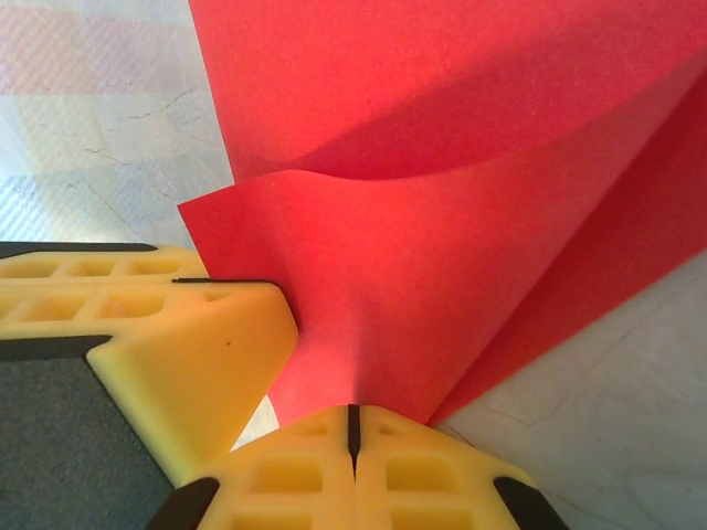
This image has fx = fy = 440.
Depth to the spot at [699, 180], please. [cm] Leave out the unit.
4.4
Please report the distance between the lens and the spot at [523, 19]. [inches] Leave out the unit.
2.0
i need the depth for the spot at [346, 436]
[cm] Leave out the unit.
7.5
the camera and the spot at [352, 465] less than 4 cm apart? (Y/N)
N
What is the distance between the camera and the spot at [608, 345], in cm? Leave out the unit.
5.5
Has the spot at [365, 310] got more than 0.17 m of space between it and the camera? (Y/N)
N
